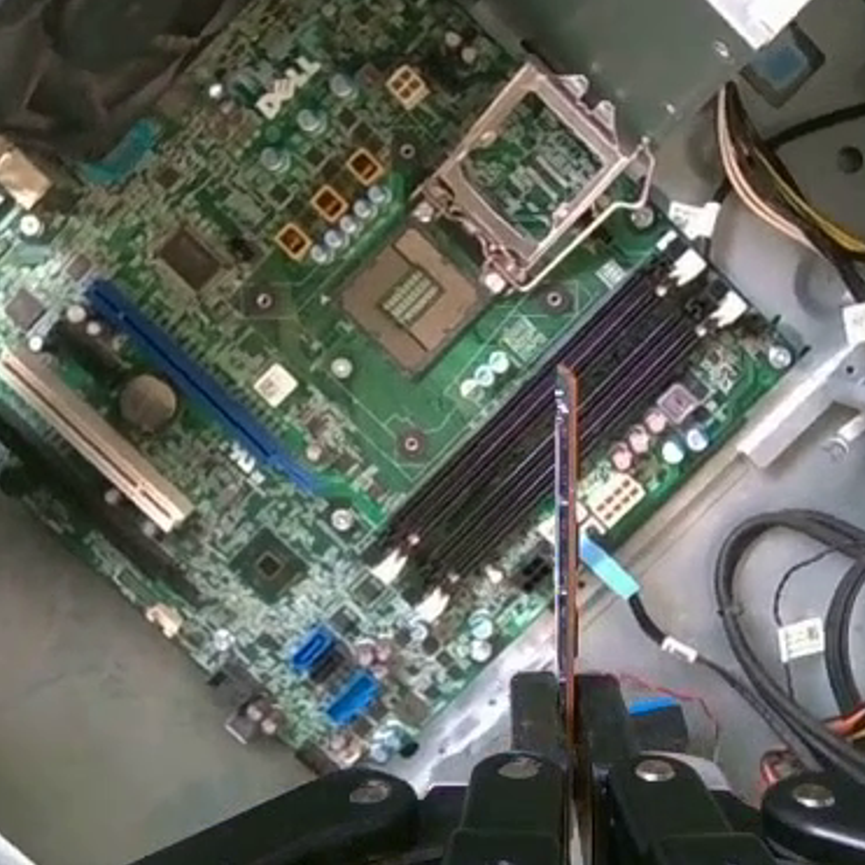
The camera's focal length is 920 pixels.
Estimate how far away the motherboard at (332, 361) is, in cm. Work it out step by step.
Physical span ~ 24.8 cm
Endpoints: (110, 580), (593, 107)
Span in pixels = sqrt((593 - 110)**2 + (580 - 107)**2) = 676 px
Distance = focal length * physical span / span in pixels = 920 * 24.8 / 676 = 33.8 cm
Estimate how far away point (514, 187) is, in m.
0.332
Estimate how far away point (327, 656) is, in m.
0.346
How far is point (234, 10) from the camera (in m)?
0.280
